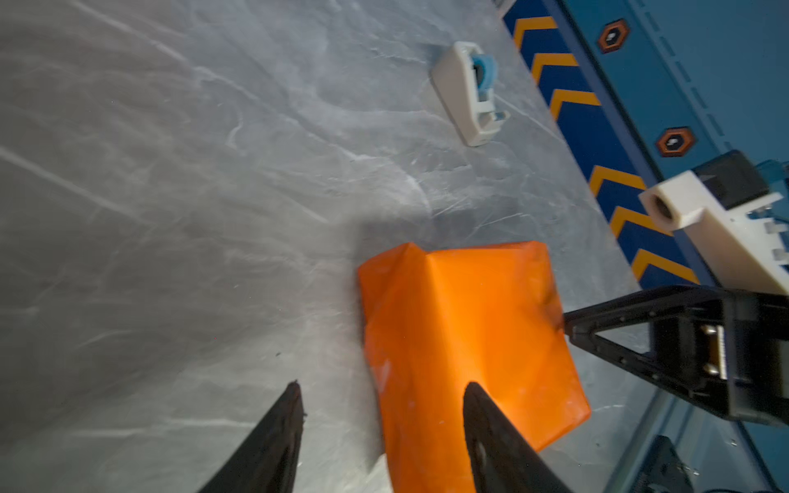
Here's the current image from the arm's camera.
**Question:** Need the left-right offset of the small white tape dispenser wrt the fingertips. Reply in plain English.
**Answer:** The left/right displacement of the small white tape dispenser relative to the tool tip is 113 mm right.

**Question:** Tool tip moves 100 mm along its heading. Still short of the small white tape dispenser afterwards?
**Answer:** yes

**Question:** In the picture from the camera on the wrist, what's the up/down difference between the small white tape dispenser and the gripper's direction line? Reply in plain English.
**Answer:** Relative to where the jaws point in the wrist view, the small white tape dispenser is 90 mm up.

